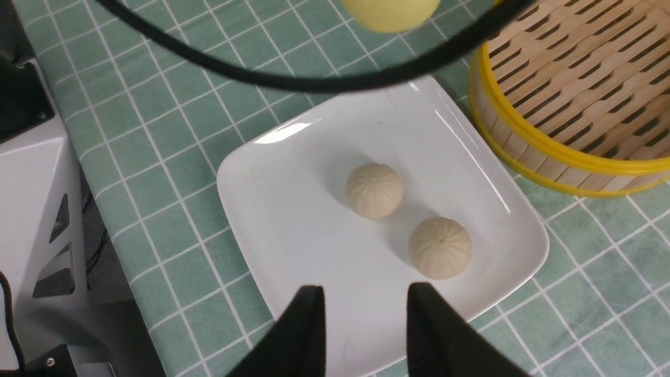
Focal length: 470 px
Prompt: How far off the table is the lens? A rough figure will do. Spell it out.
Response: forty-three centimetres

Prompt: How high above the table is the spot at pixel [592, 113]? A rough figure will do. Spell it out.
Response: three centimetres

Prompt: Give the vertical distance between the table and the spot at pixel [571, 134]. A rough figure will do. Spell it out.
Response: three centimetres

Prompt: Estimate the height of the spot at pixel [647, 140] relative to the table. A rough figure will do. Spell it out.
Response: three centimetres

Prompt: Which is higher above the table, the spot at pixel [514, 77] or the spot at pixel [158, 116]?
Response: the spot at pixel [514, 77]

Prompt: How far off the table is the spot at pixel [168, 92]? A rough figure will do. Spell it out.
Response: zero centimetres

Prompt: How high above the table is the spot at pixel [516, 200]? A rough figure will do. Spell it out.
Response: two centimetres

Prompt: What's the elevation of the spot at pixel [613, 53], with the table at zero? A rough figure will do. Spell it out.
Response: three centimetres

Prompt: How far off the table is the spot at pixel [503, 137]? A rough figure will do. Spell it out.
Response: three centimetres

